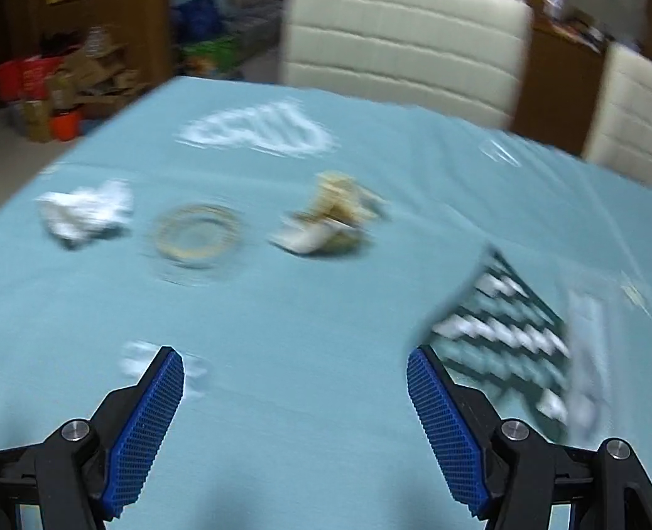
**Let me know the depth of point column 76, row 426. I need it in centimeters. Leave out the unit.**
6.6

**does the camera sit more than 70 centimeters from point column 182, row 154
True or false?**
false

**Is point column 551, row 258 or point column 228, row 362 the nearer one?**
point column 228, row 362

**Give me the direct distance from point column 228, row 362 to point column 368, row 153. I need it in centimeters. Leave out the unit.**
27.2

**I need to know which is nearer the camera, point column 203, row 156 or point column 280, row 128.**
point column 203, row 156

**What's the range from the camera to point column 368, row 153? I need it in centimeters. Leave out the unit.**
39.4

**how far between point column 203, row 156 and point column 551, row 258
I need it in centimeters. Leave out the unit.**
34.4

